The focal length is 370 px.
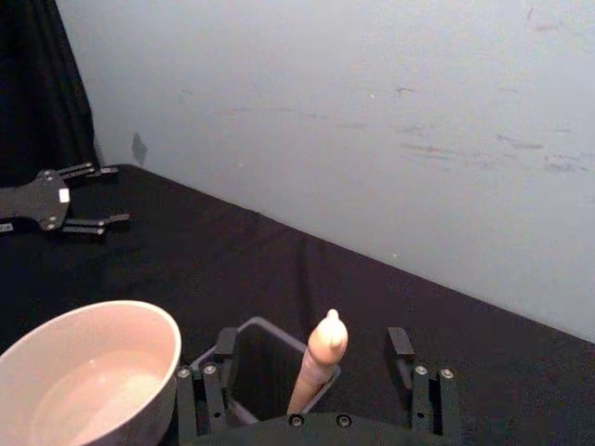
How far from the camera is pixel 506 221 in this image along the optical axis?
374 mm

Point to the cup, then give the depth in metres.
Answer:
[85,371], 0.309 metres

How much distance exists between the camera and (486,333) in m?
0.367

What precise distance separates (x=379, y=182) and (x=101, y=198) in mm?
530

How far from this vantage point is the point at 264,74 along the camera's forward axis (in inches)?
19.86

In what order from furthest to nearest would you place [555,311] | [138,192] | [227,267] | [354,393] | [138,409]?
[138,192] > [227,267] > [555,311] > [354,393] > [138,409]

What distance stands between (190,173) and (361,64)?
425mm

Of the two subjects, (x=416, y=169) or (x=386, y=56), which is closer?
(x=386, y=56)

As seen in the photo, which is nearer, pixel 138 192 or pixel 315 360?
pixel 315 360

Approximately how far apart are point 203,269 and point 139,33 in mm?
466

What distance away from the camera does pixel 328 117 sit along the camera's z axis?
465 mm

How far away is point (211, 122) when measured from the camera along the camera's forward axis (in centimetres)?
61.6

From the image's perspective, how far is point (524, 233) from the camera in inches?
14.42

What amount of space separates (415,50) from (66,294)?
0.478 meters

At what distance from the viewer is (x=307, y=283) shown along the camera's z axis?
0.442 m

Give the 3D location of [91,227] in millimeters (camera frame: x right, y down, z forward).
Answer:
(-198, 4, 354)

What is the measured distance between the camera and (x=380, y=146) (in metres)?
0.433

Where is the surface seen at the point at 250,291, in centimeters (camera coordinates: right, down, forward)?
(-5.3, 8.0, 43.2)

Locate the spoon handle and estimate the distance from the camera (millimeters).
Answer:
(321, 358), 164 millimeters

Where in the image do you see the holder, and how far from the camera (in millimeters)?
(265,363), 220 millimeters
